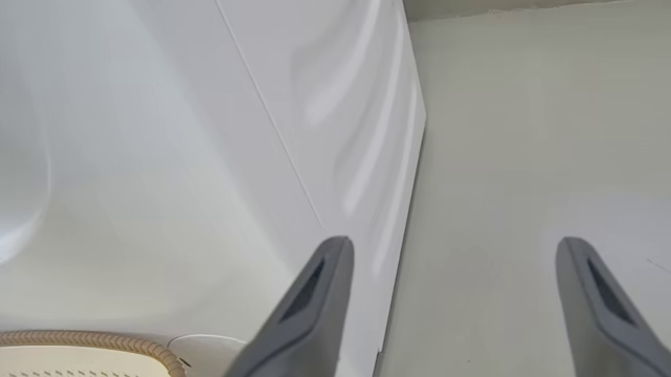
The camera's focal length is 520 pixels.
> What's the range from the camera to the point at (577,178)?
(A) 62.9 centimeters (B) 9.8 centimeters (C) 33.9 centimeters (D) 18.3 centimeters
A
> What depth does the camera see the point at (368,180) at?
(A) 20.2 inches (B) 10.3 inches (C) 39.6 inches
A
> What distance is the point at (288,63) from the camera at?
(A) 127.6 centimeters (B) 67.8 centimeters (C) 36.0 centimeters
C
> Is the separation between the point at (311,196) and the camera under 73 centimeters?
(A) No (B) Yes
B
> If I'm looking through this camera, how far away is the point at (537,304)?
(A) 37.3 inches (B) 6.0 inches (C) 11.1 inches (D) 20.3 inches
D
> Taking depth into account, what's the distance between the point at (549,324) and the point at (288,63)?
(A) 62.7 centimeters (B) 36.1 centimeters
B
